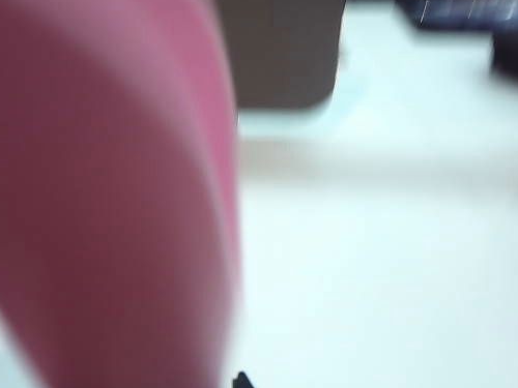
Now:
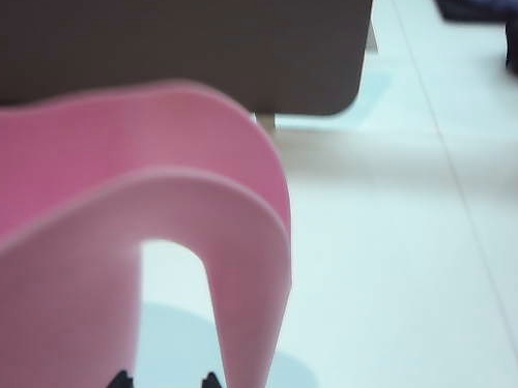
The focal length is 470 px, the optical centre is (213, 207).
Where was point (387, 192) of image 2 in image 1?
[378, 206]
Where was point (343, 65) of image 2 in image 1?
[314, 56]
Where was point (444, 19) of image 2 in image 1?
[418, 33]
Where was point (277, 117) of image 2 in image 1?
[238, 126]
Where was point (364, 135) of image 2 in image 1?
[342, 143]
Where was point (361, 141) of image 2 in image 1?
[339, 150]
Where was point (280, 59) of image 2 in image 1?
[238, 50]
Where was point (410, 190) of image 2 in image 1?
[406, 202]
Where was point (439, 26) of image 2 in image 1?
[412, 41]
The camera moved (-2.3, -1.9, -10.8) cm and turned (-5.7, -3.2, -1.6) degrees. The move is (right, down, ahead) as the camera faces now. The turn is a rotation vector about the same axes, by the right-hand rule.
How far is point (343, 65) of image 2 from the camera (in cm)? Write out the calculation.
Match in image 1: (314, 56)
Lens distortion: small
Corrected for the turn = (314, 56) rotated by (5.7, 3.2, 1.6) degrees = (351, 3)
Disparity in y = 3 − 65 = -62 px
Pixels from centre = 3 − 207 = -204 px
Depth = (focal length × move down − pixels from centre × move ahead) / disparity = (470 × (-1.9) − (-204) × (-10.8)) / (-62) = (-893 − 2203.2) / (-62) = -3096.2 / (-62) = 49.9 cm
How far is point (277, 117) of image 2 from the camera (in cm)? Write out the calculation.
Match in image 1: (238, 126)
Lens distortion: small
Corrected for the turn = (238, 126) rotated by (5.7, 3.2, 1.6) degrees = (268, 77)
Disparity in y = 77 − 117 = -40 px
Pixels from centre = 77 − 207 = -130 px
Depth = (focal length × move down − pixels from centre × move ahead) / disparity = (470 × (-1.9) − (-130) × (-10.8)) / (-40) = (-893 − 1404) / (-40) = -2297 / (-40) = 57.4 cm
